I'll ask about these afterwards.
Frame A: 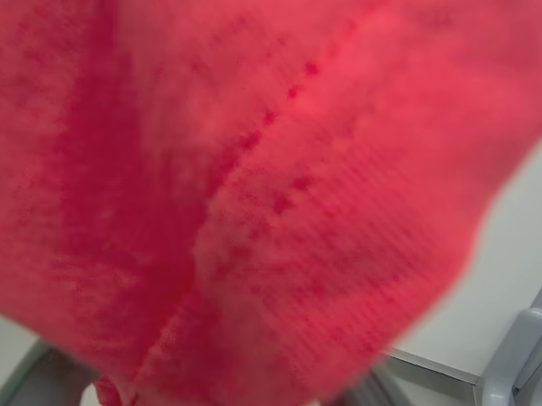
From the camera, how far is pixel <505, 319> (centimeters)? approx. 67.2 cm
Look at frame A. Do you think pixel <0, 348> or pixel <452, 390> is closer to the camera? pixel <0, 348>
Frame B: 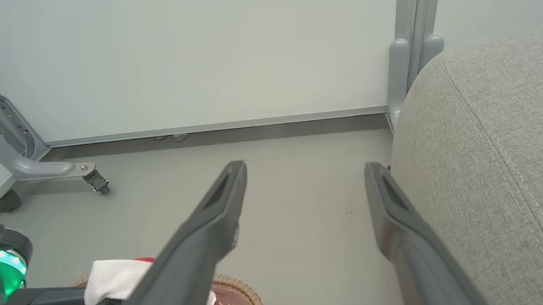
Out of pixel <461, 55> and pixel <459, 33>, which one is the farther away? pixel <459, 33>
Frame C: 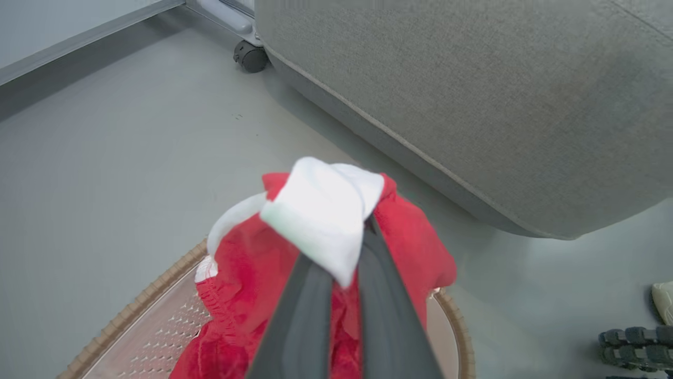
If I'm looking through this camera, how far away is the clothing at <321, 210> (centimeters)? approx. 7.3 cm
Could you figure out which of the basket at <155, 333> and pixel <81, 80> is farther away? pixel <81, 80>
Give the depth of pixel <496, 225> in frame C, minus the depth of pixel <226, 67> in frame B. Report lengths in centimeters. -28.8 cm
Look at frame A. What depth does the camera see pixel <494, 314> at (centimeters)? approx. 67.4 cm
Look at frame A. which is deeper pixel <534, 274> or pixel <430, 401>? pixel <430, 401>
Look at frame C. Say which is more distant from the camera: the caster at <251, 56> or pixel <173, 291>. the caster at <251, 56>
